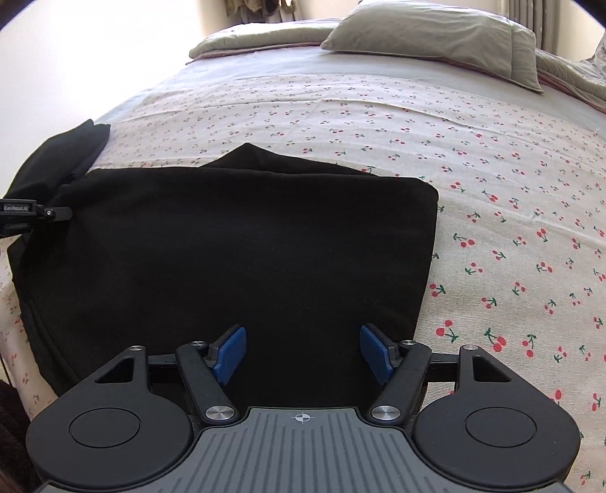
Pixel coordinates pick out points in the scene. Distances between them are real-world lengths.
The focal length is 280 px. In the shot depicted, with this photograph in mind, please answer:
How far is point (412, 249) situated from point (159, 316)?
17.8 cm

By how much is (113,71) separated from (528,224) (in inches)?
73.88

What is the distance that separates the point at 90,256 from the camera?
200 mm

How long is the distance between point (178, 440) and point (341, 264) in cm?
14.5

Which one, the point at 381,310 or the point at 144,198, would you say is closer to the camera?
the point at 381,310

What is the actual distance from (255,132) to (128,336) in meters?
0.312

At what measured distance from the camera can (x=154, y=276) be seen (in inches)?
7.23

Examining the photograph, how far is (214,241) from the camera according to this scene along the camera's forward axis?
0.208m

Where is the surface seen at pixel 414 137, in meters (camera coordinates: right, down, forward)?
(0.134, -0.151, 0.302)

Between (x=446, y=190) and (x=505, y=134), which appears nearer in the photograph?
(x=446, y=190)

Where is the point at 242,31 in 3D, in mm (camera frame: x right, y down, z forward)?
(-288, -1074, 973)

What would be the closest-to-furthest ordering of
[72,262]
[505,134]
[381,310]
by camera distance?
[381,310], [72,262], [505,134]

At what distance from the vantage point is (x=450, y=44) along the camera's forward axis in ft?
1.667

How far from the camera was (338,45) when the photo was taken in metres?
0.672

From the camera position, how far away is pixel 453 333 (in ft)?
0.516

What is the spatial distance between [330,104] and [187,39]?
75.95 inches

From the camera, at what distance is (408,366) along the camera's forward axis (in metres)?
0.077

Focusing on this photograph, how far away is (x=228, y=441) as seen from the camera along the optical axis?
47mm

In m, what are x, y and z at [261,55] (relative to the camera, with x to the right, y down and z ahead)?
(-0.156, -0.737, 0.810)

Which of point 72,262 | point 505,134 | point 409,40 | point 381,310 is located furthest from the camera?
point 409,40

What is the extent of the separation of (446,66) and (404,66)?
134 millimetres

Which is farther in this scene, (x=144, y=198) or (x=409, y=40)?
(x=409, y=40)

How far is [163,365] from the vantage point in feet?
0.261
